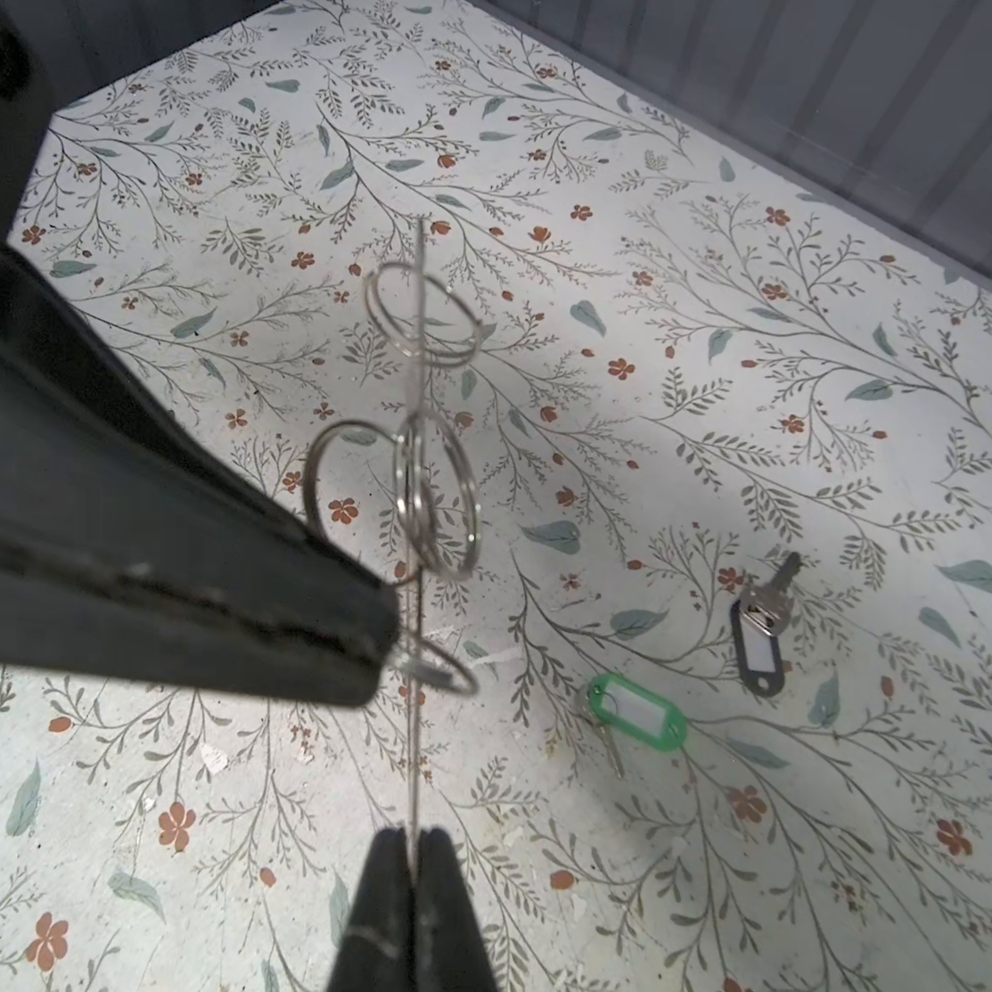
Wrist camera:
Q: If a crop mistakenly cut the key located at column 769, row 597 out of the photo, which half was removed, right or left?
A: Right
Q: Which way, right or left, would the key located at column 769, row 597 travel in the picture if someone kicked it straight at the thin metal shaft located at column 611, row 755?
A: Left
